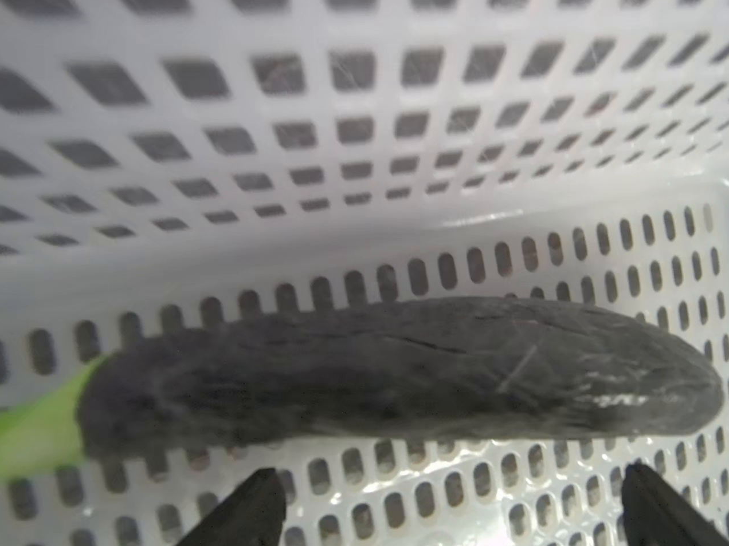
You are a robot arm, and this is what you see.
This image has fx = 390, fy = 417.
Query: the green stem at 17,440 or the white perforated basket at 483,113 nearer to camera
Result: the white perforated basket
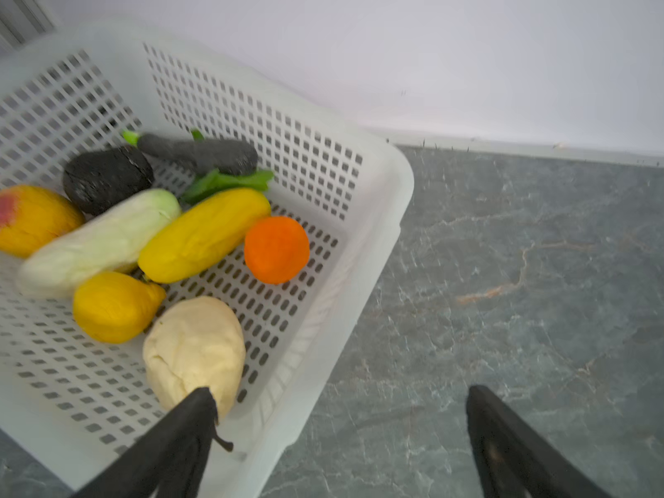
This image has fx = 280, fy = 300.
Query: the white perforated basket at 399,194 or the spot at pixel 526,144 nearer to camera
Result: the white perforated basket at 399,194
